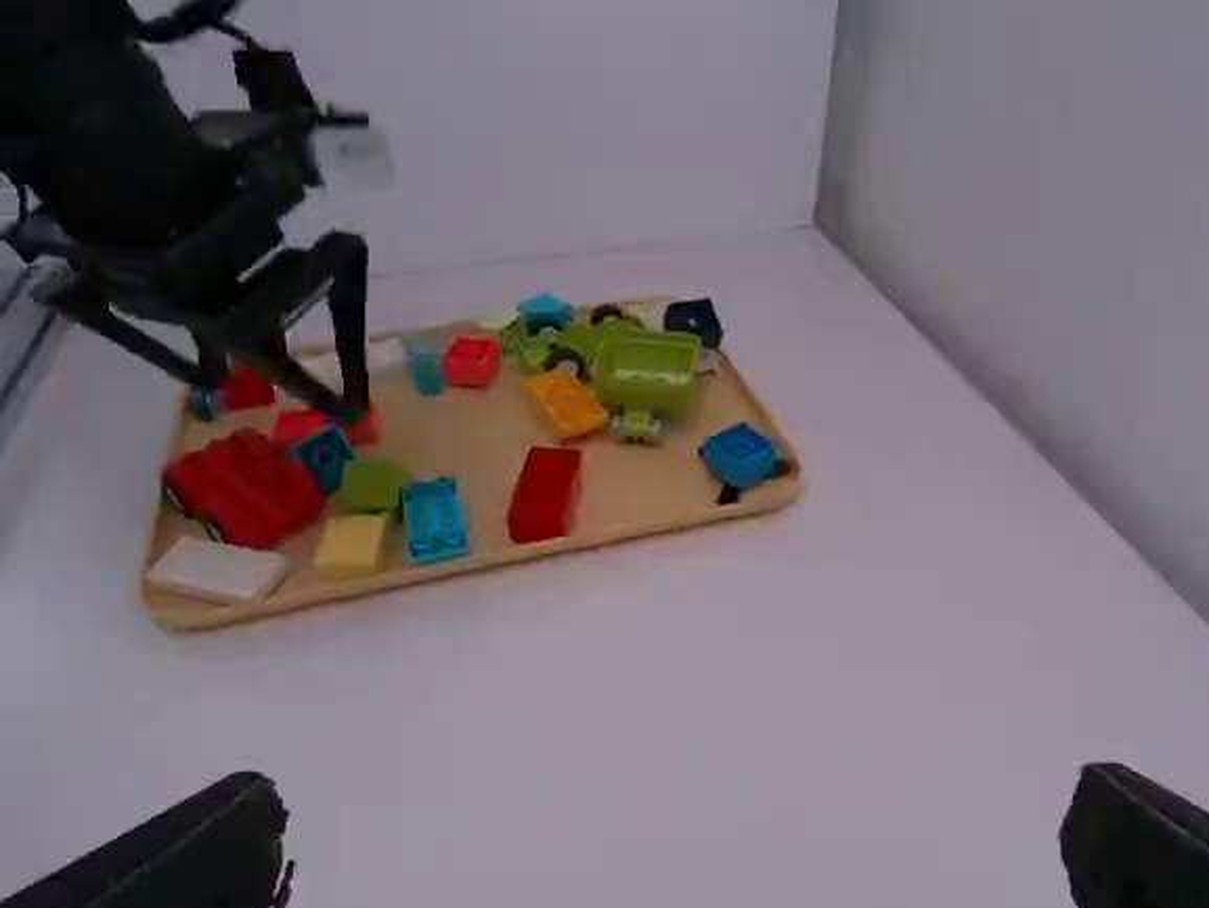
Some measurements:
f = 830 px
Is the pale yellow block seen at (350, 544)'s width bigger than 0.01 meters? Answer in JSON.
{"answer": true}
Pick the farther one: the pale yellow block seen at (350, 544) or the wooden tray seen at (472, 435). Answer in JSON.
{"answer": "wooden tray"}
